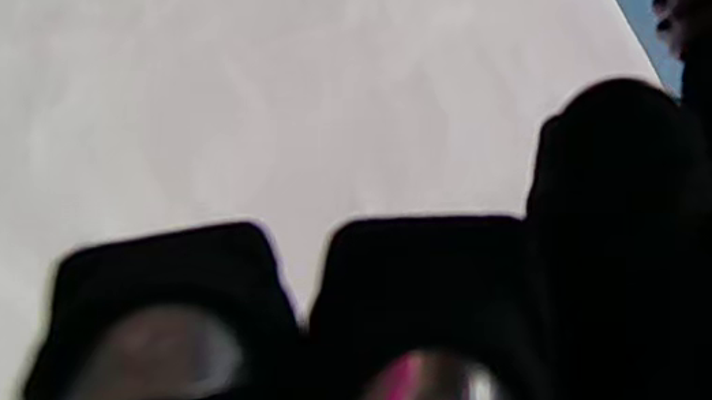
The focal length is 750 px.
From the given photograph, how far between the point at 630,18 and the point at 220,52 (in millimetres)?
479

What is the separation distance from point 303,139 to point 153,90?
0.12m

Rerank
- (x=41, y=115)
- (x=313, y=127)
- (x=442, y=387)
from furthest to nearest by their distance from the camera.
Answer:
(x=313, y=127), (x=41, y=115), (x=442, y=387)

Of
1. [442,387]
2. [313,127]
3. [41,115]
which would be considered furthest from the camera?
[313,127]

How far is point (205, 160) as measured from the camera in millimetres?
601

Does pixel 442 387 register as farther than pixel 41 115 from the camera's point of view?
No

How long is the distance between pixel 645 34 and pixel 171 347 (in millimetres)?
866

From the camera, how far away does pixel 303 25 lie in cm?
63.7

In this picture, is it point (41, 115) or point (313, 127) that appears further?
point (313, 127)

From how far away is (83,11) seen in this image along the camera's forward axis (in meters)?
0.57

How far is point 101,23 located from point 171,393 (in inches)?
21.61

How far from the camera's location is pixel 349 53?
0.65 metres

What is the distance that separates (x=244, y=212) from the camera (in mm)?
610

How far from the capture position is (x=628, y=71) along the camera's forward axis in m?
0.81

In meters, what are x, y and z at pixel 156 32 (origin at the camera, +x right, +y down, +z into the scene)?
(-0.139, -0.124, 0.588)

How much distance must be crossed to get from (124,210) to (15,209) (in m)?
0.06

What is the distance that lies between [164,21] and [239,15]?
0.180ft

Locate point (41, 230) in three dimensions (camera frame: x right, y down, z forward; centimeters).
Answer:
(-19.5, 1.7, 55.6)

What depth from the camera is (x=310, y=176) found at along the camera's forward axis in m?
0.63

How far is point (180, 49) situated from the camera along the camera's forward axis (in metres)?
0.59

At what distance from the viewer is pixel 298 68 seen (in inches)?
24.92

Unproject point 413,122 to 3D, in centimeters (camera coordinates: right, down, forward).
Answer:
(5.4, -7.0, 68.0)
